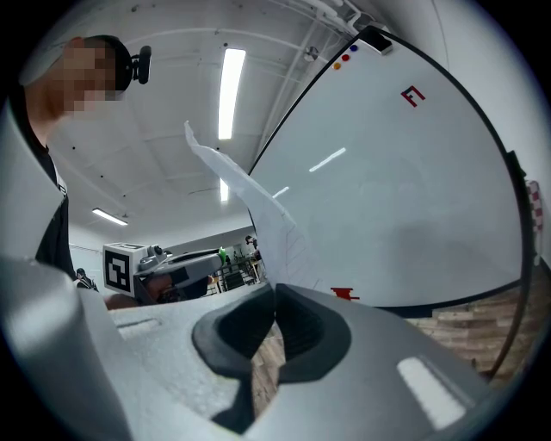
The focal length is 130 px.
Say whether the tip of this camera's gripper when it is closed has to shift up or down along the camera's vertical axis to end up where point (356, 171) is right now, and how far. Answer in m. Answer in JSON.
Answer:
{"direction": "up", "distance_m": 0.204}

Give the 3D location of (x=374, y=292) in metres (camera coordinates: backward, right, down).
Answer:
(-0.353, 0.345, 0.258)

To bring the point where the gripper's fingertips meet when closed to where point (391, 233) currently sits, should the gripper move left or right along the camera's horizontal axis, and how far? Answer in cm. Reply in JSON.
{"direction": "right", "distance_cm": 34.7}

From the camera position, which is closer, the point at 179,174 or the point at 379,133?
the point at 379,133

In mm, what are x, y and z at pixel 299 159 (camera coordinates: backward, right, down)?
(-547, 103, -264)

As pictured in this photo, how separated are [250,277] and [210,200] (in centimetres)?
345.1

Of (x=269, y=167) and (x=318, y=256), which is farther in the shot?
(x=269, y=167)

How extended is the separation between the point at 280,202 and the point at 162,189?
4755mm

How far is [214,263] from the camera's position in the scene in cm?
18.0

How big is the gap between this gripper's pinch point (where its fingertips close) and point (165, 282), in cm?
16.2

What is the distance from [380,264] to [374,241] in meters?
0.081

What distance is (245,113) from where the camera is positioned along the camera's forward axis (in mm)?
2357

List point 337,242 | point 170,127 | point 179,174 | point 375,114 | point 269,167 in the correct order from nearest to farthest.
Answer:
point 375,114, point 337,242, point 269,167, point 170,127, point 179,174

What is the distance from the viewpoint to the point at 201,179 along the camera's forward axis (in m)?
3.883

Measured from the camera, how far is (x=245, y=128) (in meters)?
2.769

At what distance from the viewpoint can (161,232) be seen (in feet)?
12.610

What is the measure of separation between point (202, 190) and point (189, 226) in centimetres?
142.3

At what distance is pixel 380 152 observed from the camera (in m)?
0.297

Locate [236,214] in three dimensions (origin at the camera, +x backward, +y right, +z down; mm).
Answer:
(-5324, -1680, -194)

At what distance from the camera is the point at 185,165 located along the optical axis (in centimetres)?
310.2

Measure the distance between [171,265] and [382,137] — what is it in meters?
0.575

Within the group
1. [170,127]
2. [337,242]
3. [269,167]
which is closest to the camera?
[337,242]

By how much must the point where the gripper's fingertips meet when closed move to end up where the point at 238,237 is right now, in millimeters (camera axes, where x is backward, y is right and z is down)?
(-5602, -1681, 791)

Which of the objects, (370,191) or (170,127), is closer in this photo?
(370,191)

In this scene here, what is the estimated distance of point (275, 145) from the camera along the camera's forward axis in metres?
0.662

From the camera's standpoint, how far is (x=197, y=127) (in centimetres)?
224.1

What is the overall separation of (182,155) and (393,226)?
4060mm
